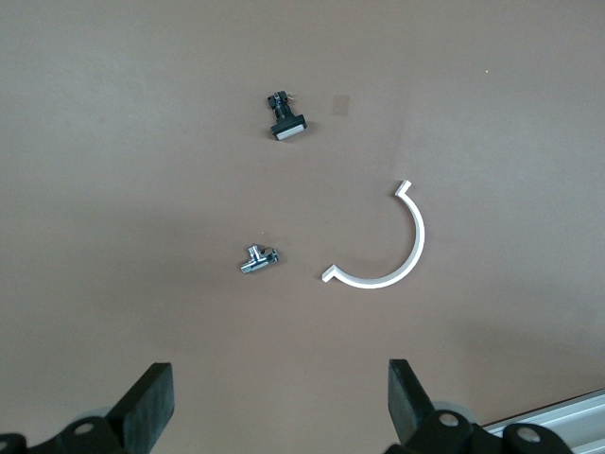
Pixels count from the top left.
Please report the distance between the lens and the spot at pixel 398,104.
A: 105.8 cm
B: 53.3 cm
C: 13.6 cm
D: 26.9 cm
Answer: B
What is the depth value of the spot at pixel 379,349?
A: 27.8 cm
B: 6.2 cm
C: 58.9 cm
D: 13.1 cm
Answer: C
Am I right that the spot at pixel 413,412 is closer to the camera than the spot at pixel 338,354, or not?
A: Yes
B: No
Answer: A
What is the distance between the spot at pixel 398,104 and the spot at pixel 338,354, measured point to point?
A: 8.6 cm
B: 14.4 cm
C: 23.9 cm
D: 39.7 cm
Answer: D
